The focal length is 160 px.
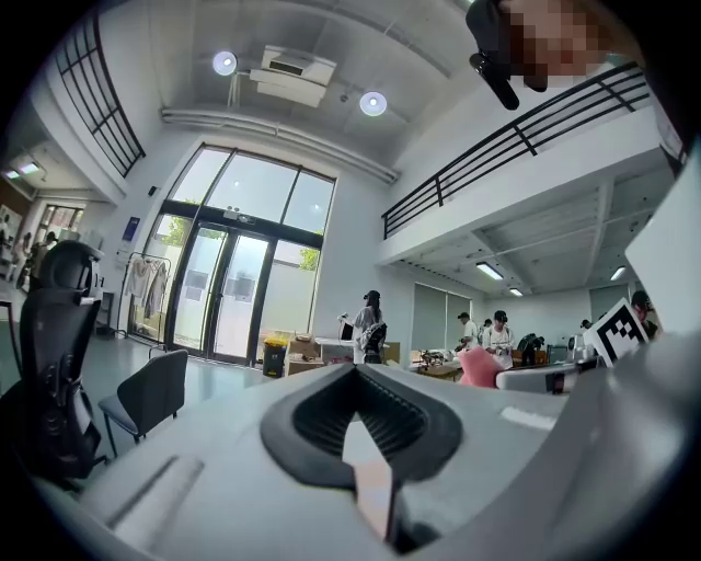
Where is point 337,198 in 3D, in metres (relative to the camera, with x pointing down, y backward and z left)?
(-1.847, -3.354, 0.327)

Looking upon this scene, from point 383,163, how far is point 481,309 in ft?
19.264

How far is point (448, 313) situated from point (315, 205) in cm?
455.3

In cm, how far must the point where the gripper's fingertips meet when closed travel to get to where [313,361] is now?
223.7

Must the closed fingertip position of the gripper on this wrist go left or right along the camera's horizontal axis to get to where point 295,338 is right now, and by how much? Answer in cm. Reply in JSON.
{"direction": "left", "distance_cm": 86.4}

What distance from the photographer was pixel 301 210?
3.203 meters

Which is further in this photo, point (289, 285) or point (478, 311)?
point (478, 311)

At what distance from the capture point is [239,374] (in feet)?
6.584

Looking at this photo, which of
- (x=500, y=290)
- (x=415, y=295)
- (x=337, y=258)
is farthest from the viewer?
(x=500, y=290)

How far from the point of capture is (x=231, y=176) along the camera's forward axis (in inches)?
104.51

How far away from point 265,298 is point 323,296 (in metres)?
1.018

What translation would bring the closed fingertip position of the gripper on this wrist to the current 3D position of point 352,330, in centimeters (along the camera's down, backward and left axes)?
(64.9, -235.3, 2.1)

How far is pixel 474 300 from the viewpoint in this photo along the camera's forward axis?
5.072 meters

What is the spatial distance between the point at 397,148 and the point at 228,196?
399.1 cm

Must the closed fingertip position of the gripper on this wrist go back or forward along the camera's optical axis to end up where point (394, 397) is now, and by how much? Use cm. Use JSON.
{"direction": "back", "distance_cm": 2.6}

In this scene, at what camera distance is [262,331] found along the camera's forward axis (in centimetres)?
255.8

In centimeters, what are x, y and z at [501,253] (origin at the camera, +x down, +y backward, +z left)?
(-51.1, -221.8, -247.6)

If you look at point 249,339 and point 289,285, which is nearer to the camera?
point 249,339

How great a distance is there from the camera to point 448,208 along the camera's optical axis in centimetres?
199.6

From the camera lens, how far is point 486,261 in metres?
2.861

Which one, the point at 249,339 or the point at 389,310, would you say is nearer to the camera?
the point at 249,339

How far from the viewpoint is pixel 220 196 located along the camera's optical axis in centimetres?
252.9

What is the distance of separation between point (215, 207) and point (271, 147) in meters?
1.753

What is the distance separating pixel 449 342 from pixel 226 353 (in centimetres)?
537.9

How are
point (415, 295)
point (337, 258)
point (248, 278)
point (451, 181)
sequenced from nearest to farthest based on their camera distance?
point (451, 181)
point (248, 278)
point (337, 258)
point (415, 295)

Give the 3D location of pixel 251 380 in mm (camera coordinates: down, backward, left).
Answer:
(1358, -1927, 1425)

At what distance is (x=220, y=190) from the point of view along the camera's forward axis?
8.321ft
